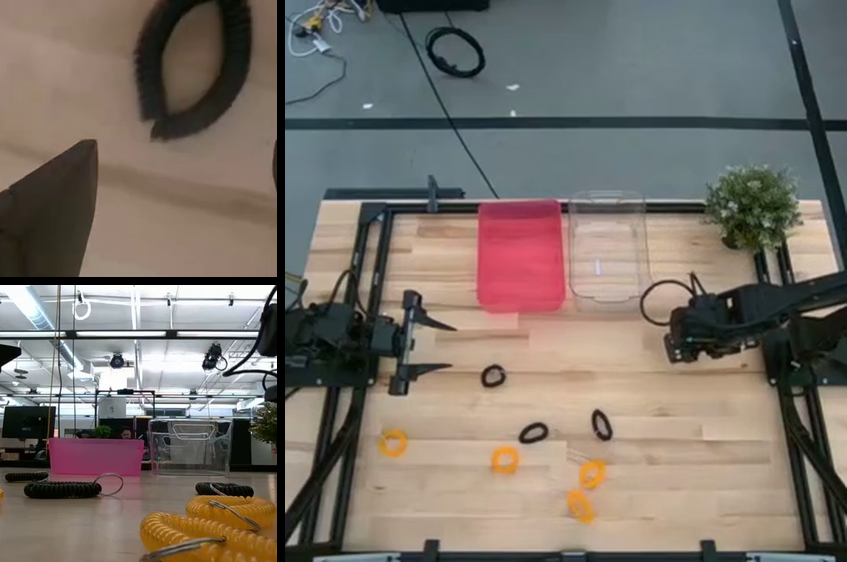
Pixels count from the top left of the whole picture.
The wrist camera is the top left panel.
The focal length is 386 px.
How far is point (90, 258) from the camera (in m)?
0.188
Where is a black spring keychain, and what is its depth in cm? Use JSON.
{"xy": [193, 56], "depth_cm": 15.5}
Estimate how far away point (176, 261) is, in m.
0.183
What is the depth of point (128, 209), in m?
0.178
